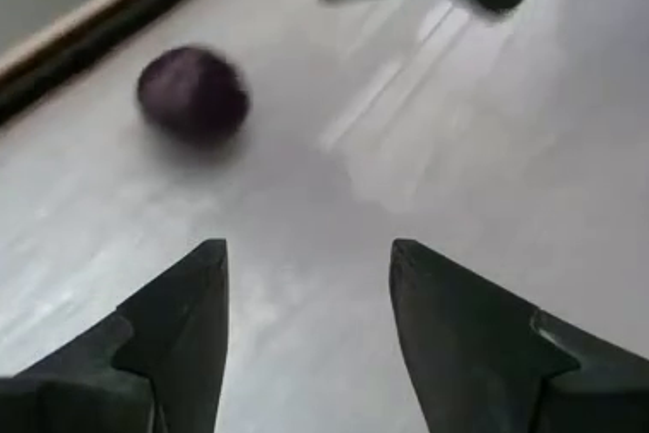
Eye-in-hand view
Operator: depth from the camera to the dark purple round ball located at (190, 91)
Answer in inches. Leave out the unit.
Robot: 12.5
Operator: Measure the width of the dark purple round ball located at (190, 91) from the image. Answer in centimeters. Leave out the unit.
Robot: 6.4
